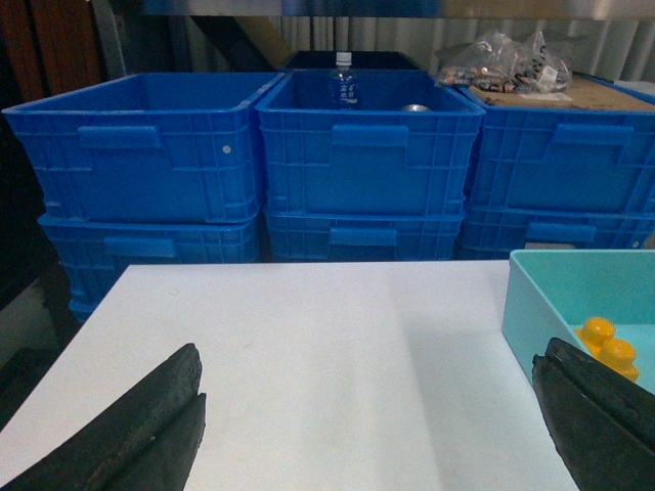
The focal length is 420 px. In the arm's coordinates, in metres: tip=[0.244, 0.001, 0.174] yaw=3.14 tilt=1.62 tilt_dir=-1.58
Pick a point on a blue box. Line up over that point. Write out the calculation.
Blue box: at (531, 297)
Where the gripper would land: below the picture
Gap right in the picture ≈ 0.178 m
Gap up in the picture ≈ 0.247 m
Picture right, in the arm's axes = (cos(yaw), sin(yaw)) = (cos(3.14), sin(3.14)) = (-1.000, 0.002)
Picture up, in the arm's axes = (-sin(yaw), cos(yaw)) = (-0.002, -1.000)
Move = gap right × picture right + gap up × picture up = 0.178 × (-1.000, 0.002) + 0.247 × (-0.002, -1.000) = (-0.178, -0.247) m
Target = tip + move = (0.244, 0.001) + (-0.178, -0.247) = (0.066, -0.246) m
Distance to move = √((-0.178)² + (-0.247)²) = 0.304 m
Lined up before the move (within 0.02 m)? 0.304 ≥ 0.02, so no
